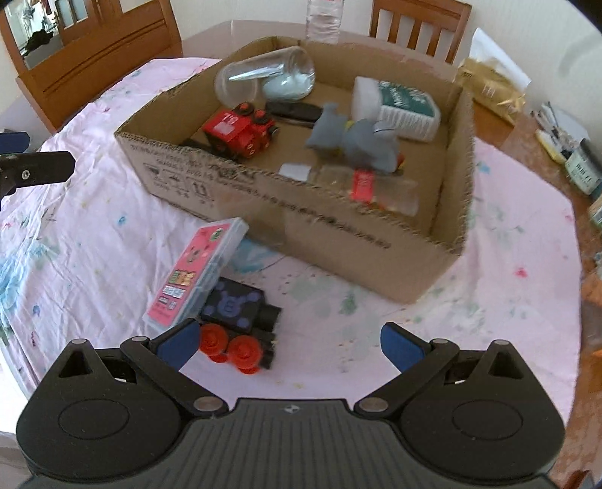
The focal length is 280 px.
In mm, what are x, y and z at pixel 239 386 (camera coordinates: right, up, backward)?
(-33, -82, -166)

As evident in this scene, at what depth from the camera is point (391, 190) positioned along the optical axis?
16.2 cm

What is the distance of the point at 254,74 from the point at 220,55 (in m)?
0.273

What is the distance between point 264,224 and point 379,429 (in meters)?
0.149

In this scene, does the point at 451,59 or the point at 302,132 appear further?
the point at 451,59

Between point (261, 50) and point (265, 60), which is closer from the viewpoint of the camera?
point (265, 60)

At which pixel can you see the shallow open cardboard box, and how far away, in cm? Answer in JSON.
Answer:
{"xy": [338, 210], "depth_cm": 13.5}

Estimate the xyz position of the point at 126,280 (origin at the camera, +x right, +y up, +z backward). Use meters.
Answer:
(-0.133, -0.018, -0.199)

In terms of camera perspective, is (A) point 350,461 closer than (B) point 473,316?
Yes

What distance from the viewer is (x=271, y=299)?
19.3cm

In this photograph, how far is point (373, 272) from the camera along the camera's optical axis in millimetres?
166

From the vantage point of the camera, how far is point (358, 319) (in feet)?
0.609

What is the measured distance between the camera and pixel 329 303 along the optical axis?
0.191 m

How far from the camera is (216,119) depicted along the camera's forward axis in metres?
0.219

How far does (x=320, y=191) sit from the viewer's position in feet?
0.434

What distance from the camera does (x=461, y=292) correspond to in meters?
0.193

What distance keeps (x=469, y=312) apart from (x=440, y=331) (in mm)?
33

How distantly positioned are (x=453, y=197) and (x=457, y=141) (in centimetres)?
9.2
